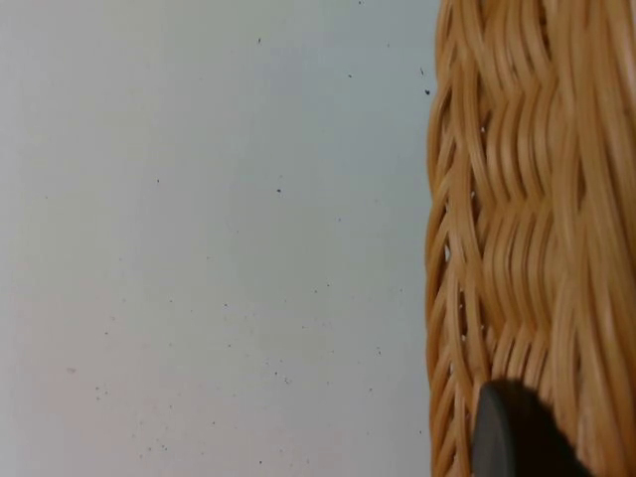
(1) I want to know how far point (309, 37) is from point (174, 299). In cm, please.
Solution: approx. 13.3 centimetres
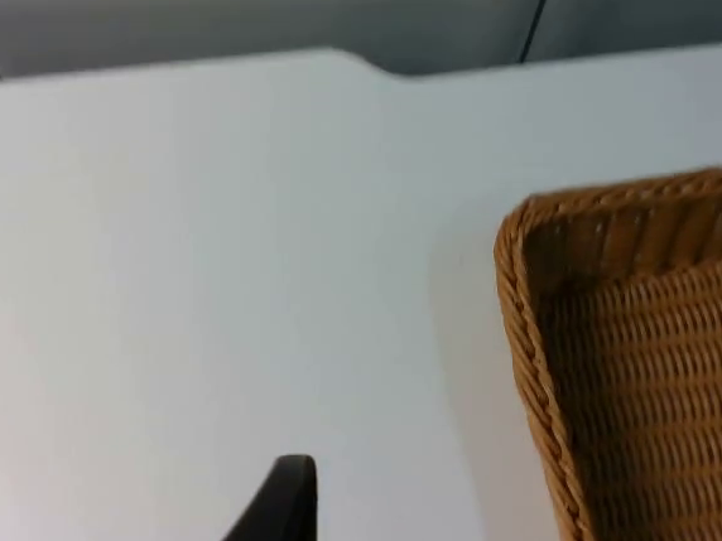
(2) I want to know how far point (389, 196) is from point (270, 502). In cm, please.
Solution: approx. 40.8 centimetres
